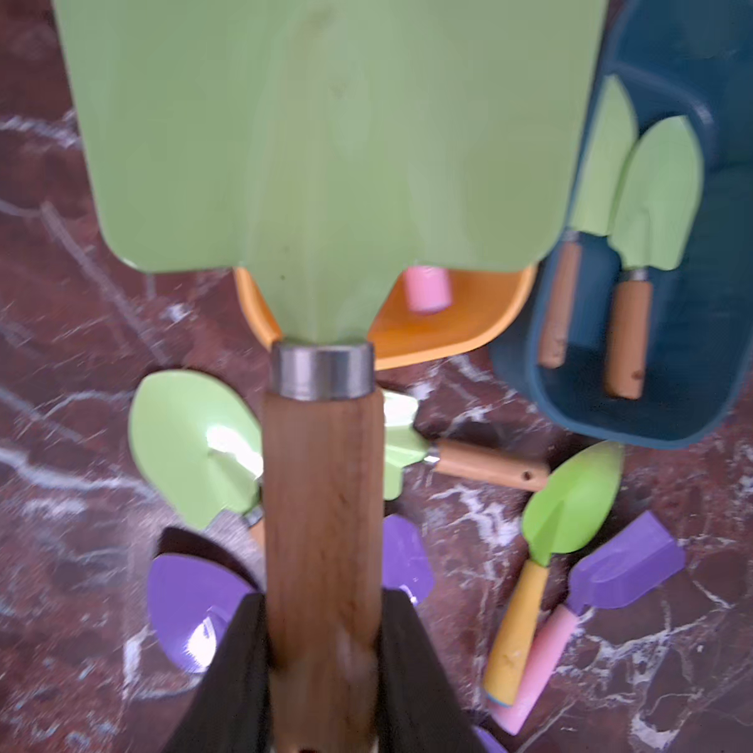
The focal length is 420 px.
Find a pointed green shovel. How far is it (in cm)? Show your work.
Position in the image: (664, 174)
Edges: (608, 392), (681, 116)
Size in the image = √((681 − 608)² + (392 − 116)²) = 285 px
True size ≈ 19.4 cm
Depth = focal length × true size ÷ size in the image = 420 × 19.4 ÷ 285 = 28.6 cm
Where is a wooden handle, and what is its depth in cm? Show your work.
Position in the image: (317, 563)
Edges: (267, 572), (380, 572)
Size in the image = 380 − 267 = 113 px
True size ≈ 1.8 cm
Depth = focal length × true size ÷ size in the image = 420 × 1.8 ÷ 113 = 6.7 cm
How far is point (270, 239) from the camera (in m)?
0.067
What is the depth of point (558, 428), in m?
0.338
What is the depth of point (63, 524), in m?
0.274
